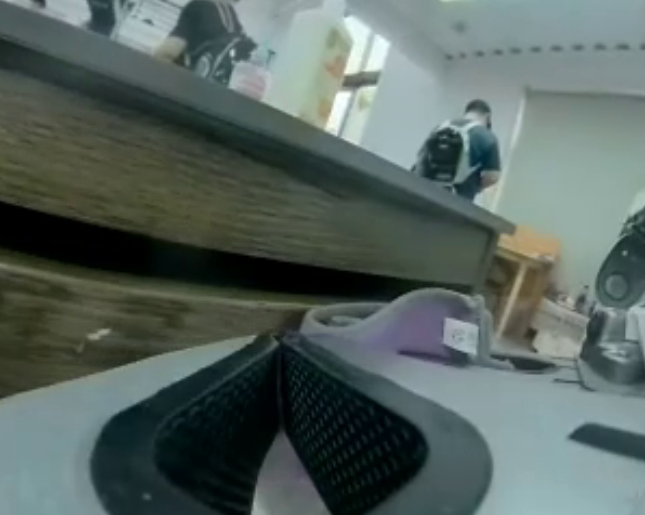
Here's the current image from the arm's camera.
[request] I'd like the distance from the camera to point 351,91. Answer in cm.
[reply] Close to 482.5 centimeters.
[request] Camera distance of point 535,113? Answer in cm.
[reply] I'd say 312.4 centimeters.
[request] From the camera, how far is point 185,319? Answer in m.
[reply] 0.148 meters.
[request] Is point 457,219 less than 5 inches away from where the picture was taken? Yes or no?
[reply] no
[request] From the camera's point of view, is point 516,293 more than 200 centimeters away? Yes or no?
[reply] yes
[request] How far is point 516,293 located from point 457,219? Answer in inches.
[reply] roughly 114.3 inches
